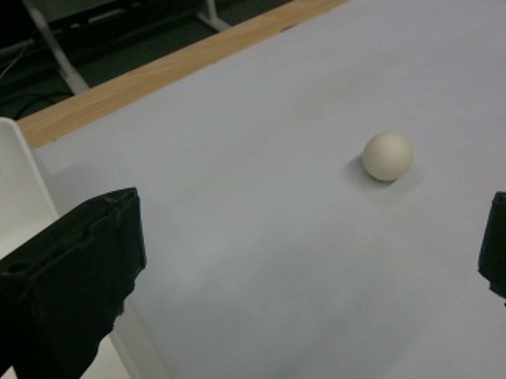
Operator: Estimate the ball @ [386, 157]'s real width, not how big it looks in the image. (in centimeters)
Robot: approximately 4.0 cm
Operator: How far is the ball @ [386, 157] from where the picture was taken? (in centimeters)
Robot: approximately 27.0 cm
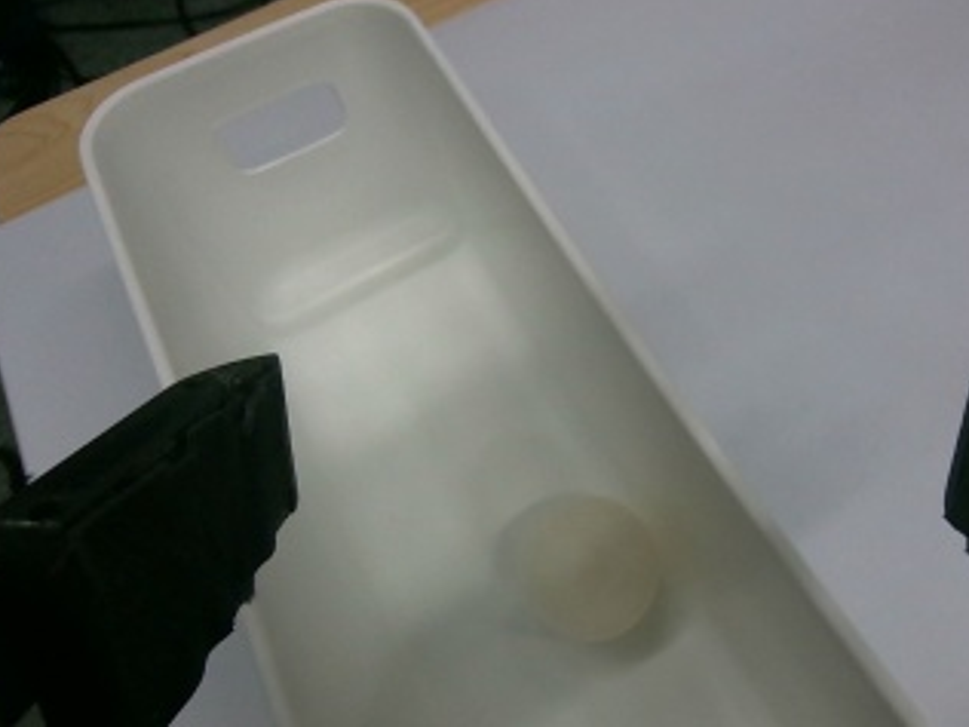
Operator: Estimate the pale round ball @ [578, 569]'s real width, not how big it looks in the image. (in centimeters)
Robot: approximately 4.5 cm
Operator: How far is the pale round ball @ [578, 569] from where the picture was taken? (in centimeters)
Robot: approximately 21.2 cm
